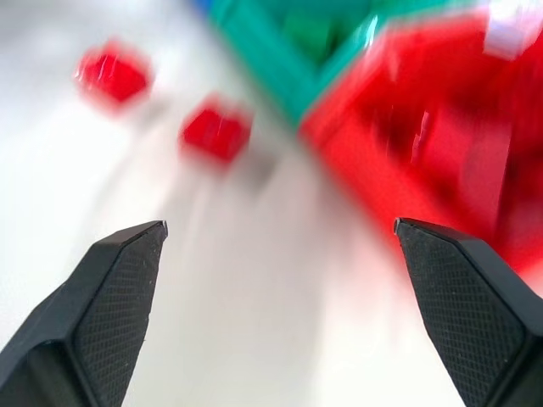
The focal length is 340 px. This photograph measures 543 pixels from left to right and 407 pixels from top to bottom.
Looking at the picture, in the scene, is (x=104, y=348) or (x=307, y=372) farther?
(x=307, y=372)

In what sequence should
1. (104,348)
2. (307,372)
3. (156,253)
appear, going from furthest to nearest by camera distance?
1. (307,372)
2. (156,253)
3. (104,348)

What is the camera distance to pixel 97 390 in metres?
0.062

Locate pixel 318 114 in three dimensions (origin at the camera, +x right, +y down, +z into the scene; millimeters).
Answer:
(28, -47, 179)

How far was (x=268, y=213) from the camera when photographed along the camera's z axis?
0.194 m

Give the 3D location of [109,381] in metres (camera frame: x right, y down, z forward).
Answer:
(-0.031, 0.035, 0.065)

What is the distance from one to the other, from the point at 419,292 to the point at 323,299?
84 millimetres

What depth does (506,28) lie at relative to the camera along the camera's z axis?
0.199 m

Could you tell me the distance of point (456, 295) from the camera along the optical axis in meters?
0.073

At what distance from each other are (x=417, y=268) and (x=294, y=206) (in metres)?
0.110

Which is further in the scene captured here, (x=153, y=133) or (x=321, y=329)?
(x=153, y=133)

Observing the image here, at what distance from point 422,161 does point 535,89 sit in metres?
0.116

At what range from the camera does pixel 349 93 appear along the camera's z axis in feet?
0.547

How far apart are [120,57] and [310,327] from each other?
0.198 meters

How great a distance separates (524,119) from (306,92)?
0.495ft

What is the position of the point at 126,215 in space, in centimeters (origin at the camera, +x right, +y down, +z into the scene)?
(-7.7, 0.7, 18.4)

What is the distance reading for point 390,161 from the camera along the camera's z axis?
6.38 inches

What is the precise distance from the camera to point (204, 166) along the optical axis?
0.682 feet

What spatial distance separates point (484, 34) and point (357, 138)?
103 millimetres

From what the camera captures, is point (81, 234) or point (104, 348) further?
point (81, 234)

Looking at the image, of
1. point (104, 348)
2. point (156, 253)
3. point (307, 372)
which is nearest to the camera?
point (104, 348)

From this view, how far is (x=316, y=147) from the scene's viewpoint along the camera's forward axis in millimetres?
186

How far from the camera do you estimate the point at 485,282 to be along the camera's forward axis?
0.212ft
